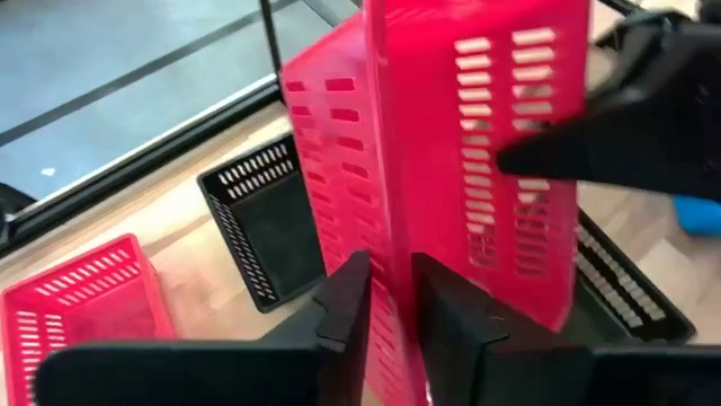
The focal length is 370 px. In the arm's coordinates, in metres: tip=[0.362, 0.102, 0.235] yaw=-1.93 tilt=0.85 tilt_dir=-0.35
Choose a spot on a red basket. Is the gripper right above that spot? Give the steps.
Red basket: pixel (390, 254)
Where the gripper would land: (396, 270)
Error right in the picture ≈ -0.003 m
Error up in the picture ≈ -0.002 m
Picture right, in the arm's axes = (cos(yaw), sin(yaw)) = (cos(-1.93), sin(-1.93)) = (-0.352, -0.936)
Picture up, in the arm's axes = (-sin(yaw), cos(yaw)) = (0.936, -0.352)
Move = error right · picture right + error up · picture up = -0.003 · (-0.352, -0.936) + (-0.002) · (0.936, -0.352) = (-0.001, 0.004) m
Target = tip + move = (0.362, 0.102) + (-0.001, 0.004) = (0.361, 0.106) m
Distance to move = √((-0.001)² + 0.004²) = 0.004 m
Lined up (within 0.02 m)? 0.004 < 0.02, so yes
